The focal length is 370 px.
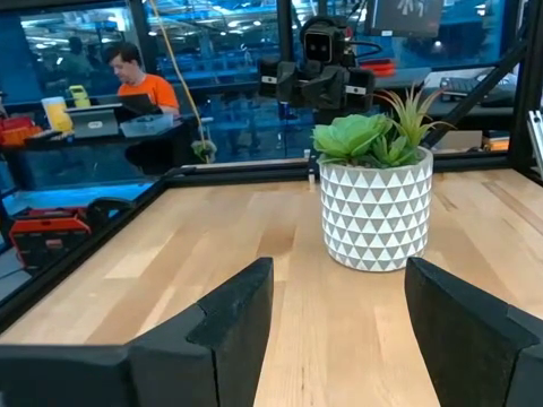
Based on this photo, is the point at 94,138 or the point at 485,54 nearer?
the point at 94,138

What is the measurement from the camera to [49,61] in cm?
338.5

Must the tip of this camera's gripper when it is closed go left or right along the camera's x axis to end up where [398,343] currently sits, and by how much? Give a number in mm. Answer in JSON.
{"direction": "right", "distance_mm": 94}

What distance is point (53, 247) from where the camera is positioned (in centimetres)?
254.3

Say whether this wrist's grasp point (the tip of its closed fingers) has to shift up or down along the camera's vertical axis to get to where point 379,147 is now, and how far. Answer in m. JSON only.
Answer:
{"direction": "up", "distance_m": 0.083}

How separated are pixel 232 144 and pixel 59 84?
1616mm

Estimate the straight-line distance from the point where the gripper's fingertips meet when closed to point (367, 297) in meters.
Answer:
0.30

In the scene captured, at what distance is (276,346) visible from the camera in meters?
0.34

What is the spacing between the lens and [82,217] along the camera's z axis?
97.60 inches

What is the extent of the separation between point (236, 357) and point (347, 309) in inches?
12.72

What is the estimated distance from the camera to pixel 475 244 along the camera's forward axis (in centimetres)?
44.6

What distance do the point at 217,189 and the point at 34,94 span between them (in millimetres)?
3444

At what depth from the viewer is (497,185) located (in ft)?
2.04

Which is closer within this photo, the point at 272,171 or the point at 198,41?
the point at 272,171

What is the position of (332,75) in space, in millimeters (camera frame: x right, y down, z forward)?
(88, -185, 524)

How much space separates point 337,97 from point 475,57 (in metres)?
3.21

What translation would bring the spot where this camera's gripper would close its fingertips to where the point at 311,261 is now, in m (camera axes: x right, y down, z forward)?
(0.033, 0.055, 0.365)

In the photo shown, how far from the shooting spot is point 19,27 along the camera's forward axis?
131.46 inches

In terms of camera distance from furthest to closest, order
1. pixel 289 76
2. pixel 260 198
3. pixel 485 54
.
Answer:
pixel 485 54, pixel 260 198, pixel 289 76

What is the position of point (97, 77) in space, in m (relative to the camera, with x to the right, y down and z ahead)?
(-1.527, -1.117, 3.385)

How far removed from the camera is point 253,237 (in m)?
0.56

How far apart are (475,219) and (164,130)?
228.7 cm

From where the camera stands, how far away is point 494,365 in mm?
60

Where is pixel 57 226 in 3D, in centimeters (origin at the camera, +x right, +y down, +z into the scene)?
(-138.3, 15.2, 249.1)

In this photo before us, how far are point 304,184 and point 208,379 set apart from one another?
72.3 centimetres

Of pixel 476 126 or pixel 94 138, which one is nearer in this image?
pixel 476 126

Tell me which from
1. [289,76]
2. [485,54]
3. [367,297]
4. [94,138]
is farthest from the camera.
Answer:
[485,54]
